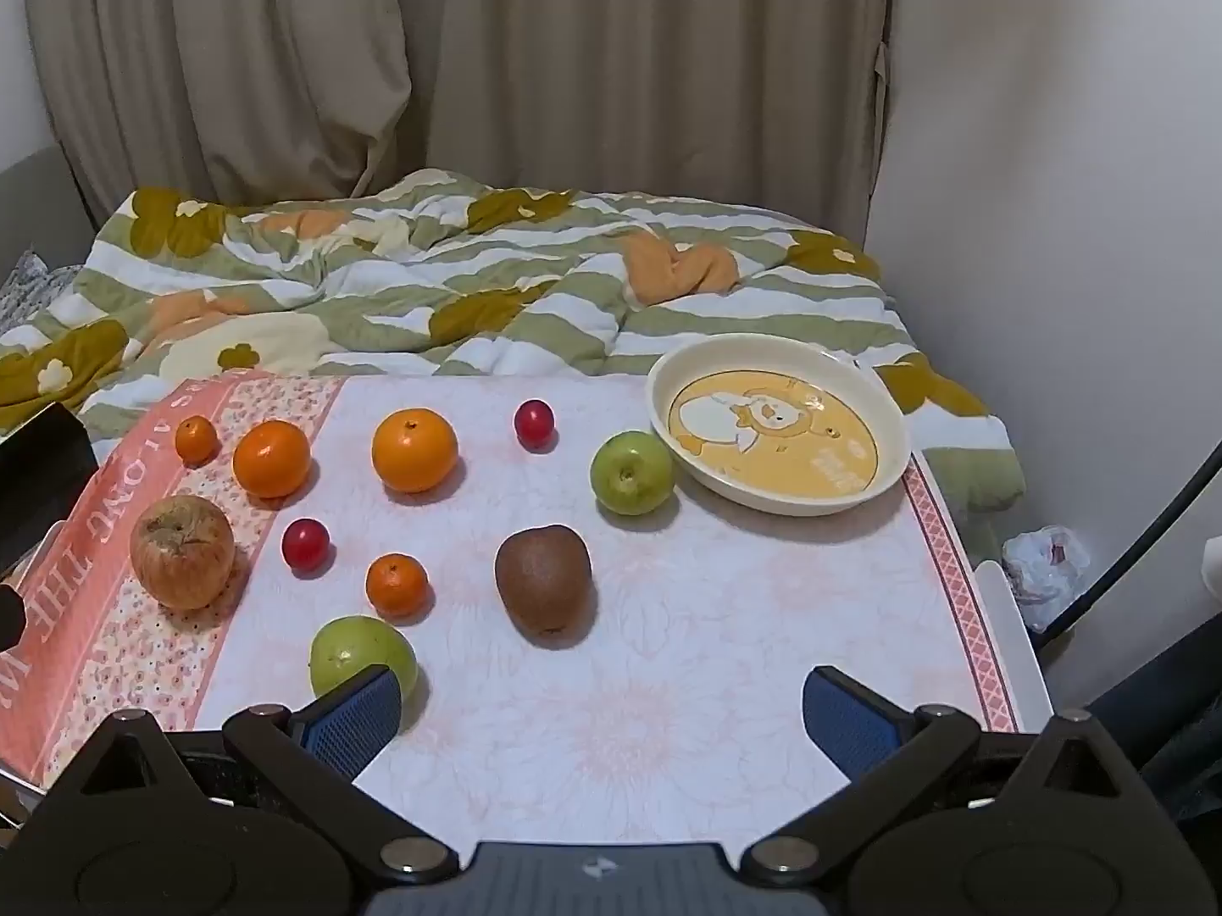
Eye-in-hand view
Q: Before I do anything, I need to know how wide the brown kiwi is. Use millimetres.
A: I'd estimate 52 millimetres.
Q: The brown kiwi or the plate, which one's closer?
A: The brown kiwi is closest.
